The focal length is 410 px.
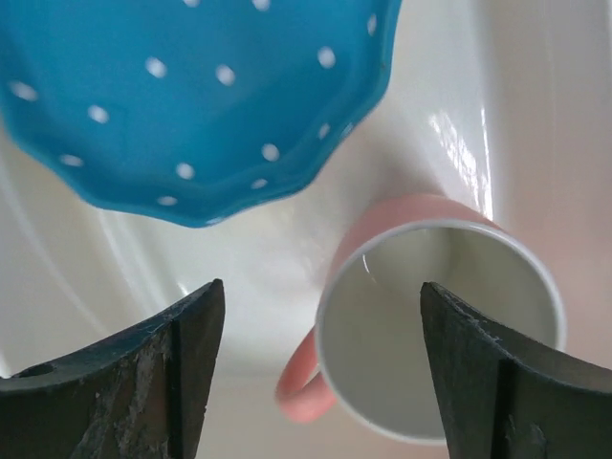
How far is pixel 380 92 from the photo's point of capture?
0.548 ft

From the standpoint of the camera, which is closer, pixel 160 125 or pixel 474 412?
pixel 474 412

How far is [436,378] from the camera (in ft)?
0.410

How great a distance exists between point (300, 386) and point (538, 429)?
121 millimetres

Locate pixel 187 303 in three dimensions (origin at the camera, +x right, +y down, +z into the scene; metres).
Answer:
(-0.034, 0.021, 0.120)

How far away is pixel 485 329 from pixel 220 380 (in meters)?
0.216

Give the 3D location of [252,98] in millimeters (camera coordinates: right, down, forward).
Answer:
(-24, -60, 190)

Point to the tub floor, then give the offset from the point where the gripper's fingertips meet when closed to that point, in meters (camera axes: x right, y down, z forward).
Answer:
[549, 115], offset (0.098, -0.071, 0.021)

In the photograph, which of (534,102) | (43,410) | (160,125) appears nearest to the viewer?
(43,410)

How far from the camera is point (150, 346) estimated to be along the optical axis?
90 mm

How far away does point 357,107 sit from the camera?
171 millimetres

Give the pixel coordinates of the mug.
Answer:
(377,335)

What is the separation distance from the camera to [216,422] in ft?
0.924

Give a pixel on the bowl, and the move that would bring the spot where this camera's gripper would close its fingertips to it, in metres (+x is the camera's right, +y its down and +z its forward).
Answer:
(185,95), offset (-0.062, -0.084, 0.047)

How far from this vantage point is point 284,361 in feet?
0.863

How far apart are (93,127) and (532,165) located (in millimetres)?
211

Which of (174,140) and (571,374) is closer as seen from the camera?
(571,374)

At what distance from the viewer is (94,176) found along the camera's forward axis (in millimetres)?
202

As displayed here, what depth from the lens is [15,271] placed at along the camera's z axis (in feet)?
0.680

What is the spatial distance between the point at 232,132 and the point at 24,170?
0.114 meters
